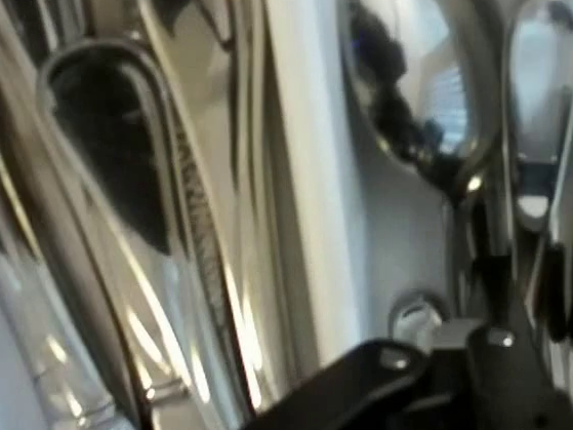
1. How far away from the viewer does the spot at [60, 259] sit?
17.5 centimetres
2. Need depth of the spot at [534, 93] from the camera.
14.3 centimetres
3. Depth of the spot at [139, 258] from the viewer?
16.9 centimetres
